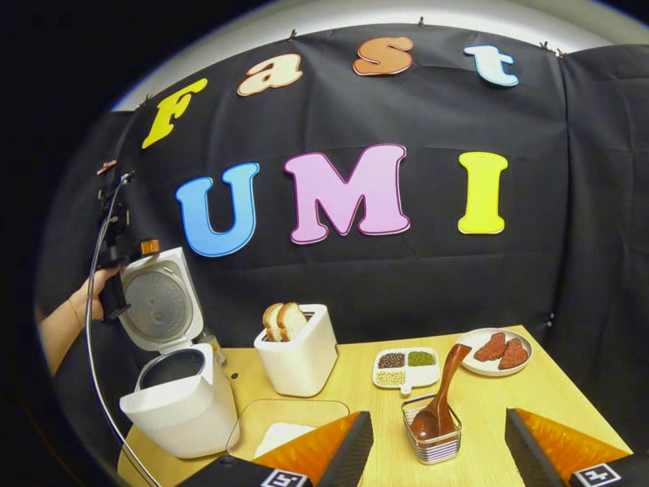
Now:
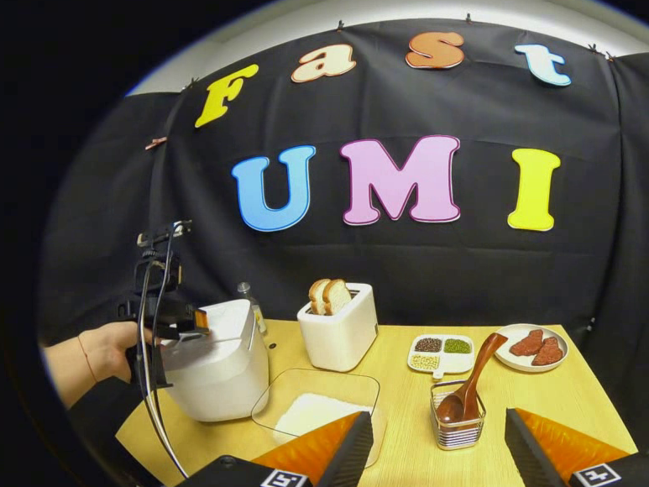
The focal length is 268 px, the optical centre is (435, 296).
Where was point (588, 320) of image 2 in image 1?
[548, 316]
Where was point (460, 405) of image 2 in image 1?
[434, 419]
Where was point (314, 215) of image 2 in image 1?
[261, 236]
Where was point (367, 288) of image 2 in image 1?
[322, 308]
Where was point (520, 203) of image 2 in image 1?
[470, 208]
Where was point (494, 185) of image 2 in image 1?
[443, 192]
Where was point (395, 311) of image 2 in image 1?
[353, 329]
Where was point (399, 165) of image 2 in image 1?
[345, 178]
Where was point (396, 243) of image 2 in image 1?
[347, 259]
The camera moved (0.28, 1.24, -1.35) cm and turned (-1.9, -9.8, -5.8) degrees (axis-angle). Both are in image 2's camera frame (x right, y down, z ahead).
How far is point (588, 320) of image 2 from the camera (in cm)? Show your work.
Same point in image 1: (548, 316)
Lens distortion: too large to triangulate
Depth: about 94.1 cm
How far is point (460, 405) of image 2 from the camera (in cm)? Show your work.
Same point in image 1: (434, 419)
Lens distortion: too large to triangulate
Depth: about 38.3 cm
